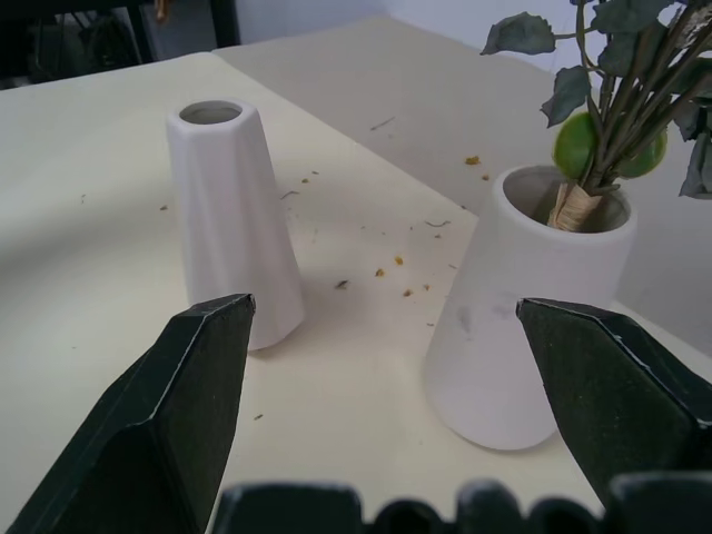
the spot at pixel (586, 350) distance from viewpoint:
7.8 centimetres.
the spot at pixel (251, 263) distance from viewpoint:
24.6 centimetres.
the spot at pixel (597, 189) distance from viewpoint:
17.8 centimetres.
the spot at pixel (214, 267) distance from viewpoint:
24.4 centimetres.
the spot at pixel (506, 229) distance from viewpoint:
18.0 centimetres.
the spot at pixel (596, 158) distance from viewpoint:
17.2 centimetres.
